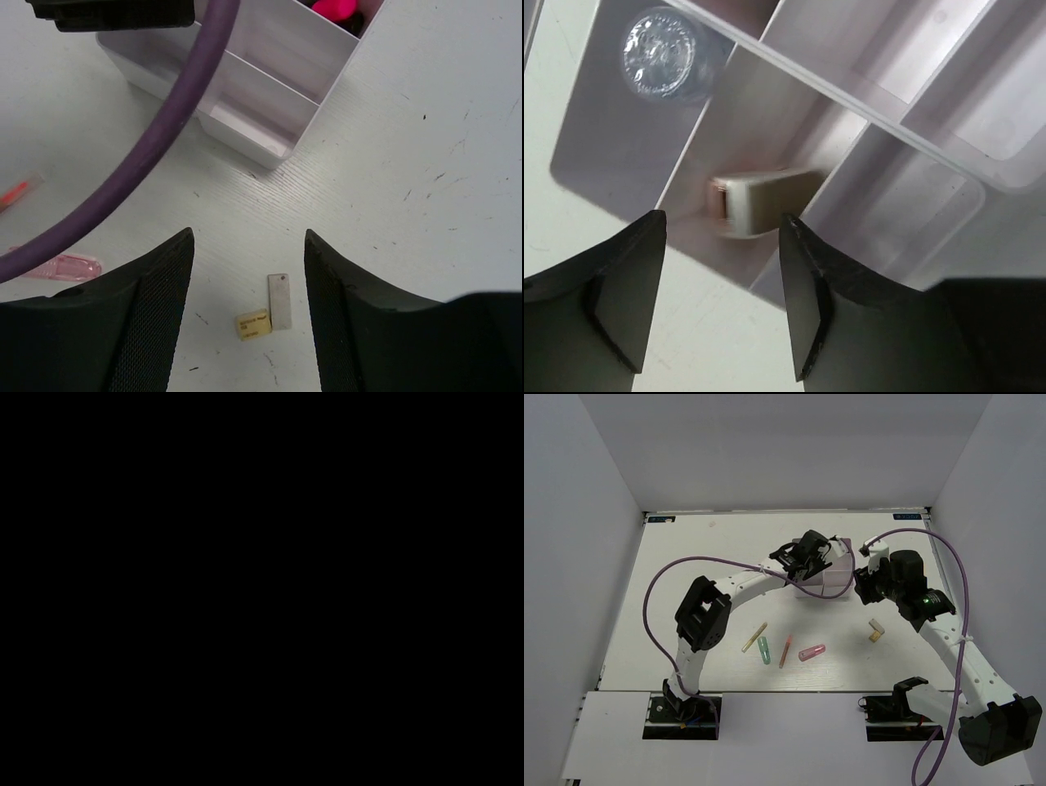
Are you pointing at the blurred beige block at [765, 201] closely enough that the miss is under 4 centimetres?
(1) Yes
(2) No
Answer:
1
